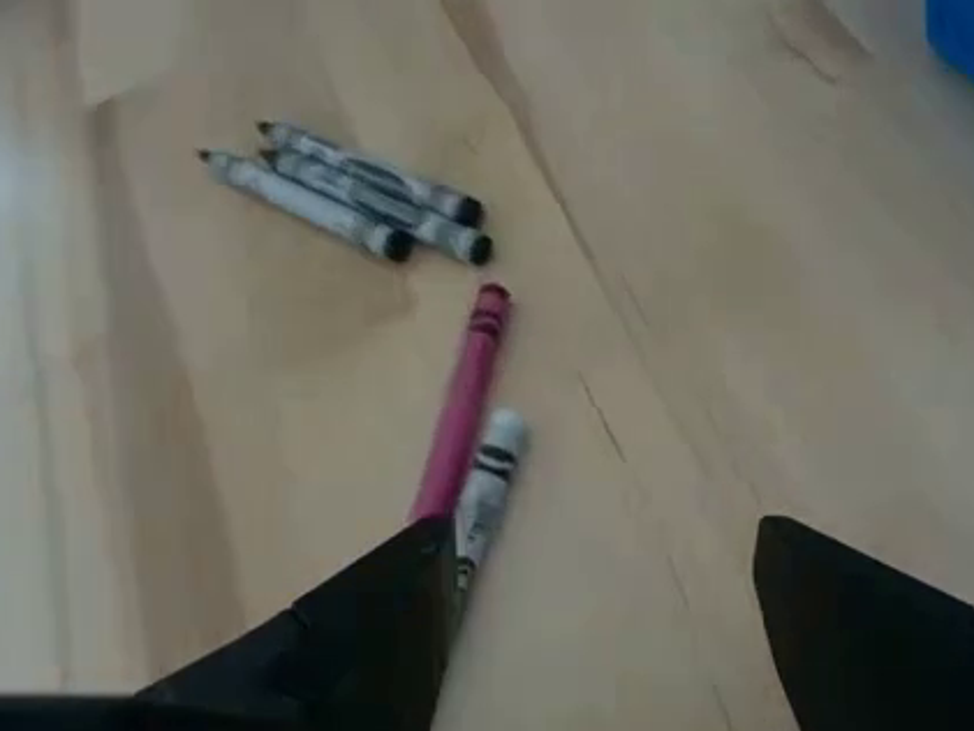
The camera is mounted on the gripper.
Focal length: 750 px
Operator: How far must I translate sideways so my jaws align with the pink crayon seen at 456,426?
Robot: 3.2 centimeters to the left
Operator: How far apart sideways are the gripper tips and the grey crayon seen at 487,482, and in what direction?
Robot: 2.4 centimeters to the left
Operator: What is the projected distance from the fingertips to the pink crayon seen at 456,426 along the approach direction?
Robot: 7.1 centimeters
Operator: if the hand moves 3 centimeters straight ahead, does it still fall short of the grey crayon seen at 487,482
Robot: Yes
